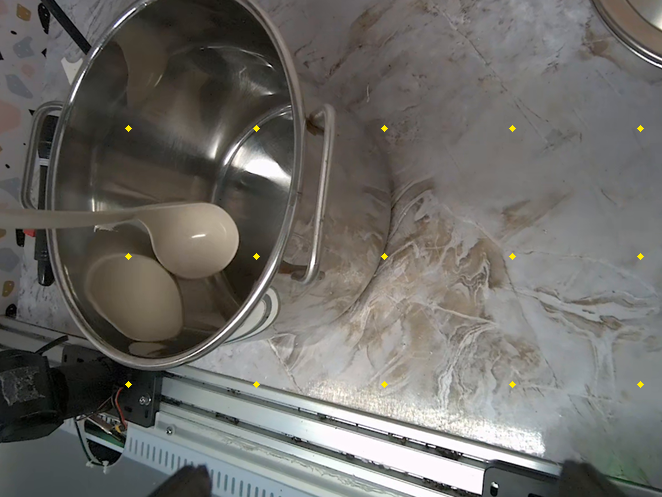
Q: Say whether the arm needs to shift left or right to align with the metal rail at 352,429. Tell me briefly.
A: The metal rail at 352,429? left.
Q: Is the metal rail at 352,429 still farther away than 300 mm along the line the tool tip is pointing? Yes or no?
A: No.
